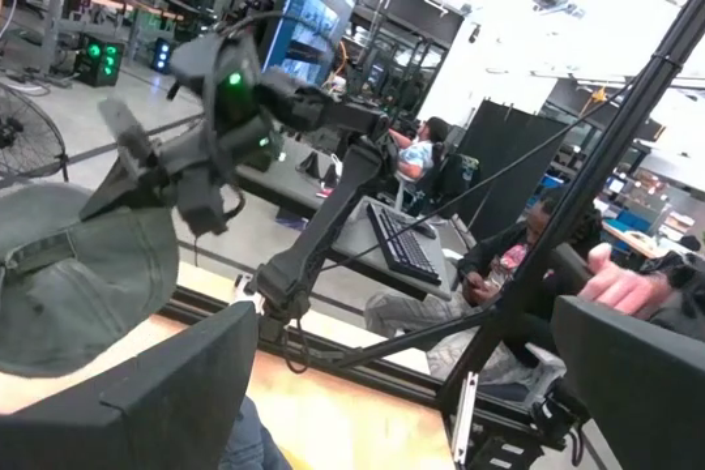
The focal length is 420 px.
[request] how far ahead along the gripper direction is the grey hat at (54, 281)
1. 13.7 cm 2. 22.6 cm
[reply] 2.
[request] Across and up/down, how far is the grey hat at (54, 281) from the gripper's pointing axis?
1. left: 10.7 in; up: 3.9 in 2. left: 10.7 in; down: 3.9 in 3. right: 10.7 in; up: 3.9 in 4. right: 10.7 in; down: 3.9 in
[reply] 2.
